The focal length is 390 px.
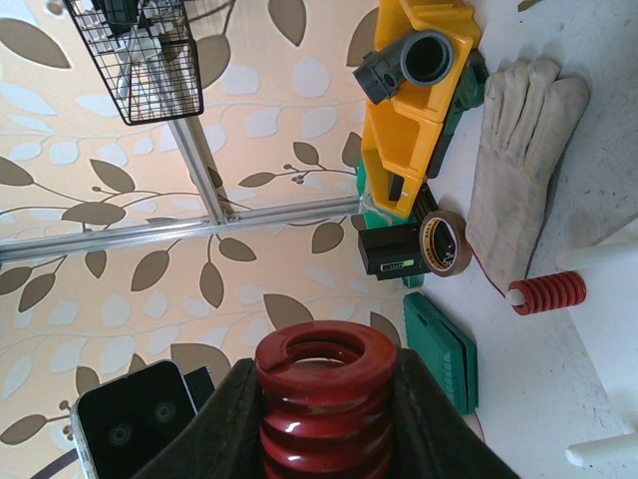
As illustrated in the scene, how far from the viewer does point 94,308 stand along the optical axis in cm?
86.4

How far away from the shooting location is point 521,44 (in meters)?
0.37

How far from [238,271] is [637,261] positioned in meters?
0.75

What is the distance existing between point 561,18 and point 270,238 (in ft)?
2.36

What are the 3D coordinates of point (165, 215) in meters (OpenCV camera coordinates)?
(-0.354, -0.054, 0.910)

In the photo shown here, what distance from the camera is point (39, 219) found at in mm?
854

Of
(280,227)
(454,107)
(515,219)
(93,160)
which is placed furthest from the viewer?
(280,227)

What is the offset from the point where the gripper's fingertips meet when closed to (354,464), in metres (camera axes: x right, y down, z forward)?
(0.006, 0.011, -0.022)

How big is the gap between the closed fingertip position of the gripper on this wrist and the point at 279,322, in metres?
0.76

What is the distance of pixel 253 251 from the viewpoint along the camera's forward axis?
3.028 feet

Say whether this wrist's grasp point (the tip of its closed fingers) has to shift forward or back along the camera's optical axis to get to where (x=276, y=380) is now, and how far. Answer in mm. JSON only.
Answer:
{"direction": "back", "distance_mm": 20}

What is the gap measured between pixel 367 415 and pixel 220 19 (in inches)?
23.40

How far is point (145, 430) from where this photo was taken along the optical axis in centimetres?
16.2

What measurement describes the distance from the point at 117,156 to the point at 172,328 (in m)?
0.37

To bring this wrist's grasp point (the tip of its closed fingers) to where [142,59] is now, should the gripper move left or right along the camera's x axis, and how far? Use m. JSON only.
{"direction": "left", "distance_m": 0.227}

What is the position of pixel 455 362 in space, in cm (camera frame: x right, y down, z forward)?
(20.3, 18.2, 56.2)

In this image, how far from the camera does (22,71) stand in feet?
1.87

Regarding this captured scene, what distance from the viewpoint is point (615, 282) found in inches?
11.36

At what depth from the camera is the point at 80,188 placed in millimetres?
791

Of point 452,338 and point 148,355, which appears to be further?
point 148,355

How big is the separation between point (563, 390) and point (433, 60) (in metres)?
0.38

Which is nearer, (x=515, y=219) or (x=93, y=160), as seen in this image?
(x=515, y=219)

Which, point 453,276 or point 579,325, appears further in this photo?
point 453,276

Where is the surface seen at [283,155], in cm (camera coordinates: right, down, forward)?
(-6.6, -16.9, 79.2)

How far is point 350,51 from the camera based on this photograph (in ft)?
2.00

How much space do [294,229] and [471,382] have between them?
0.53 metres

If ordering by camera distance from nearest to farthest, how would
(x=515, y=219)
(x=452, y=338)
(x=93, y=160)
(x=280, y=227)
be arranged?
(x=515, y=219)
(x=452, y=338)
(x=93, y=160)
(x=280, y=227)
